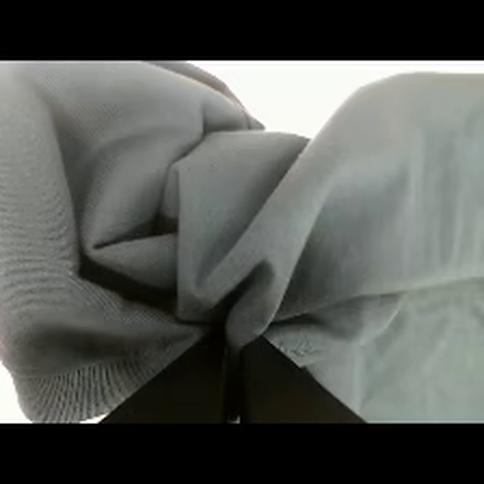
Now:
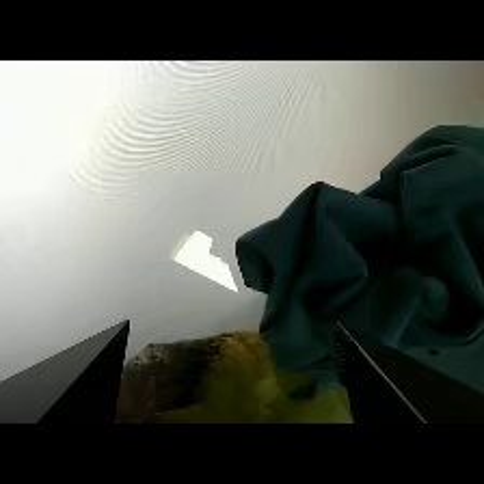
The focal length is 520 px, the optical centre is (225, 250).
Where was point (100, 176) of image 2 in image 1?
out of view
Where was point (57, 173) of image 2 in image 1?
out of view
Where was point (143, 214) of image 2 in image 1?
out of view
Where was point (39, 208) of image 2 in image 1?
out of view
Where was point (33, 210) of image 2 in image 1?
out of view
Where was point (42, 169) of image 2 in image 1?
out of view
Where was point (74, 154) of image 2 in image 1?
out of view
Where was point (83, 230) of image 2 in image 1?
out of view
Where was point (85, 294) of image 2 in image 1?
out of view
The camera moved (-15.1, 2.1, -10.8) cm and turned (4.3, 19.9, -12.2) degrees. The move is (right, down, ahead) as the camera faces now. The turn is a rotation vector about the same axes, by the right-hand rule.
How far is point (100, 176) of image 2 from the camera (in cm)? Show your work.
Same point in image 1: out of view, so can't triangulate
Depth by eye: about 23.6 cm
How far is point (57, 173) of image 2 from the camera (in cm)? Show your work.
Same point in image 1: out of view, so can't triangulate
Depth by eye: about 22.5 cm
